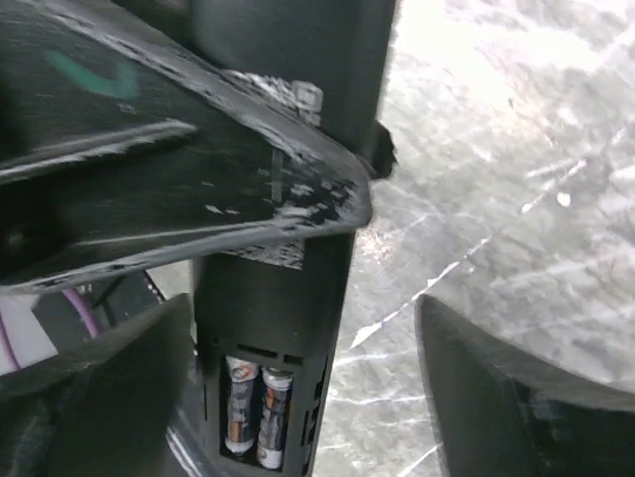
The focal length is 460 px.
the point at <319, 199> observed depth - 86 mm
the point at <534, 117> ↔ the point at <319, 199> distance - 207 mm
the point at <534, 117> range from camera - 248 mm
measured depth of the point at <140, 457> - 105 mm
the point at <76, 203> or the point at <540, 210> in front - the point at <76, 203>
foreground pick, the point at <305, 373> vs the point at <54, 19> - the point at <54, 19>
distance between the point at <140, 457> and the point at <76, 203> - 59 mm
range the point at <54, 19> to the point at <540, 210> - 239 mm
